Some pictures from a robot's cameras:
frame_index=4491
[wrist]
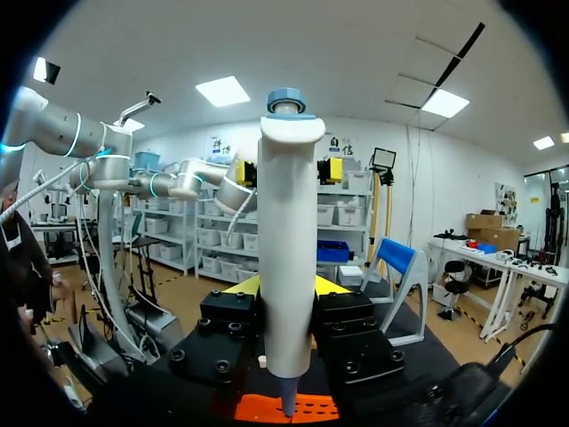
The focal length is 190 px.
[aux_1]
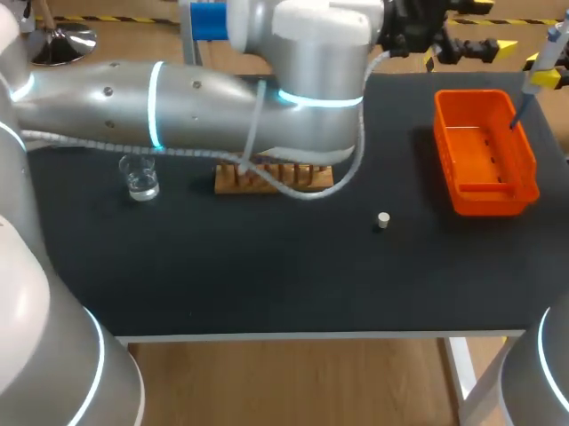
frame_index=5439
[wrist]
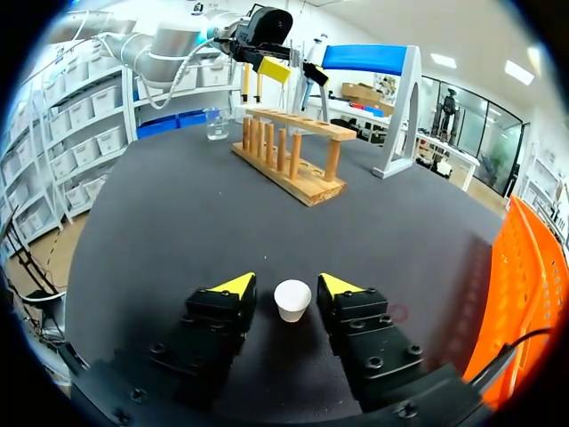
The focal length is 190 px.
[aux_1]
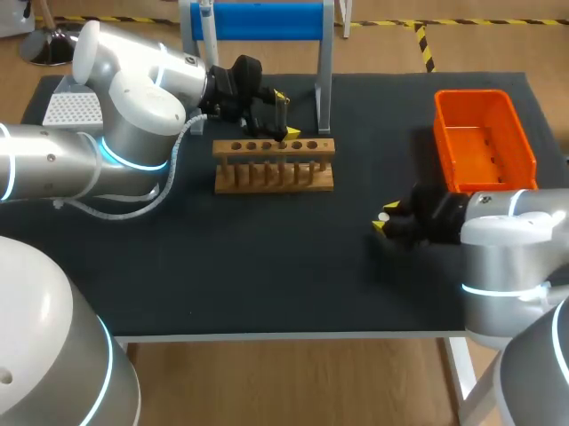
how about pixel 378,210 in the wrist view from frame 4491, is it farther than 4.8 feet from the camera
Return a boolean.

true

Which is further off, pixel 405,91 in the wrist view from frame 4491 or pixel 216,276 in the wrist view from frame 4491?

pixel 216,276 in the wrist view from frame 4491

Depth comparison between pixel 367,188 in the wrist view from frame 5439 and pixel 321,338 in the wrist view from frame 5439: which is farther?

pixel 367,188 in the wrist view from frame 5439

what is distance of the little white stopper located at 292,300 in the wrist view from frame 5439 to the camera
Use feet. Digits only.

0.3

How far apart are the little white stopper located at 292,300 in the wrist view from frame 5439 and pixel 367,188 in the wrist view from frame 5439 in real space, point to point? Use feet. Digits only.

0.7

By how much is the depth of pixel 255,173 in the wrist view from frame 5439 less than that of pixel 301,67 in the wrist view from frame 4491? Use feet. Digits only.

4.4

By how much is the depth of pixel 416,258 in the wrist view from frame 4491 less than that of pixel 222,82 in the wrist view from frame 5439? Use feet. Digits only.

3.6

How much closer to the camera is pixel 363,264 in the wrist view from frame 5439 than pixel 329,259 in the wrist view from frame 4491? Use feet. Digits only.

6.3

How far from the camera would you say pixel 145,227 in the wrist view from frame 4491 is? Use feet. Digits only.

9.1

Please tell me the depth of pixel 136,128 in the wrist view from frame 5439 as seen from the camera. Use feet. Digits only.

3.9

